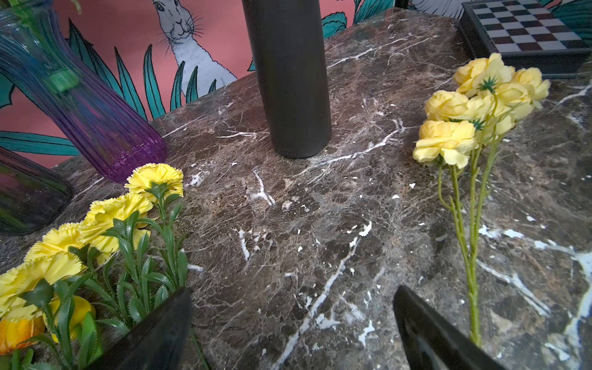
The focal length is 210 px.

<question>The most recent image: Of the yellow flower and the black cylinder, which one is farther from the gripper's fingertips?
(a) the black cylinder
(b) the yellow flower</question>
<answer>(b) the yellow flower</answer>
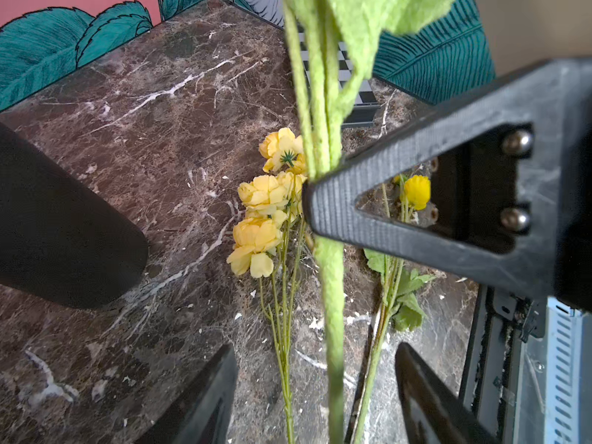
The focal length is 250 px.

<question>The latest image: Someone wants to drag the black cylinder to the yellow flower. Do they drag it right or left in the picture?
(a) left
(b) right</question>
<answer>(b) right</answer>
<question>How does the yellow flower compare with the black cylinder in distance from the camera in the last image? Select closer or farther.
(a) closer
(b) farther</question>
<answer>(b) farther</answer>
